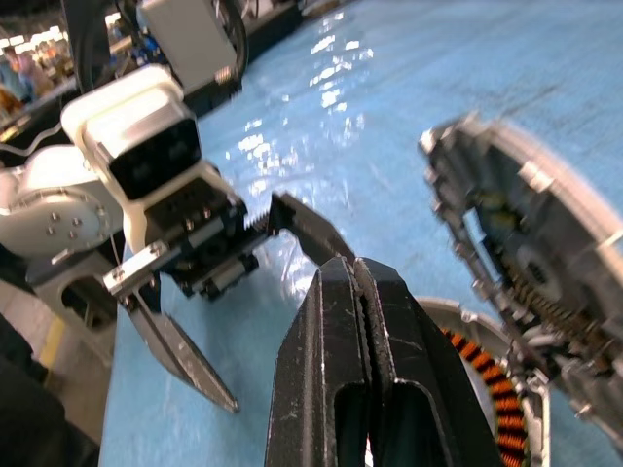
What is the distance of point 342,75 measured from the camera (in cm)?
48.1

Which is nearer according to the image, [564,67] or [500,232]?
[500,232]

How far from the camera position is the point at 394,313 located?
70mm

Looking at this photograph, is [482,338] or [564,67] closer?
[482,338]

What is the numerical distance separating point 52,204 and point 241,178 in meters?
0.185

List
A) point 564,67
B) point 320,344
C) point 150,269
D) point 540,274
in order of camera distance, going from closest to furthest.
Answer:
point 320,344 → point 540,274 → point 150,269 → point 564,67

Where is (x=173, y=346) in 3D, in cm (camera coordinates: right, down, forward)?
(-5.4, 4.6, 15.7)

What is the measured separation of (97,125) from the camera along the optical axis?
0.157 metres

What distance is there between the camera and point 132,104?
0.162 metres

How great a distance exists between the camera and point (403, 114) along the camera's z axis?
0.349 m

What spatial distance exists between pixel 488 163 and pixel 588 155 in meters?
0.186

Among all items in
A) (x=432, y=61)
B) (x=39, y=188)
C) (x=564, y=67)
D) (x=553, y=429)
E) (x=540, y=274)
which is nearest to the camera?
(x=540, y=274)

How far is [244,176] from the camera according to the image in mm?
388

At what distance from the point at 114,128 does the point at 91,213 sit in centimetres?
11.1

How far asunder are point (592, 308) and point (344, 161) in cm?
26.7

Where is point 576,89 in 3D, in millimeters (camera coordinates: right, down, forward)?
(194, -105, 275)

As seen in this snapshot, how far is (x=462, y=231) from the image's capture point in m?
0.126

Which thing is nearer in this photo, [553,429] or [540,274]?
[540,274]

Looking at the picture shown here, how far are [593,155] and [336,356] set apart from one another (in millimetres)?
238

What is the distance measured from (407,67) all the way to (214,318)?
0.340 m

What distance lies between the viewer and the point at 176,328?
0.536 ft

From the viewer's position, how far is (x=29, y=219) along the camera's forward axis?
23.1cm

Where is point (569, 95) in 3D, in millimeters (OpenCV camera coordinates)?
(187, -99, 272)
